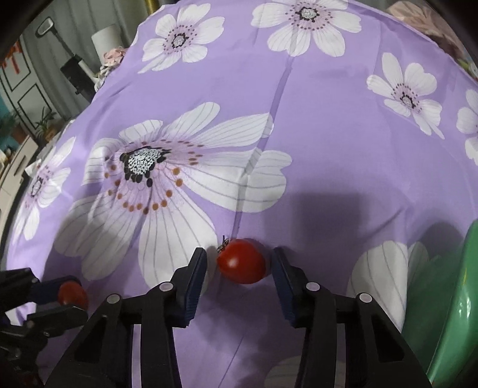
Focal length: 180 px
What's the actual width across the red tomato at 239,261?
Approximately 1.3 inches
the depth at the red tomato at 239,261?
Approximately 4.1 inches
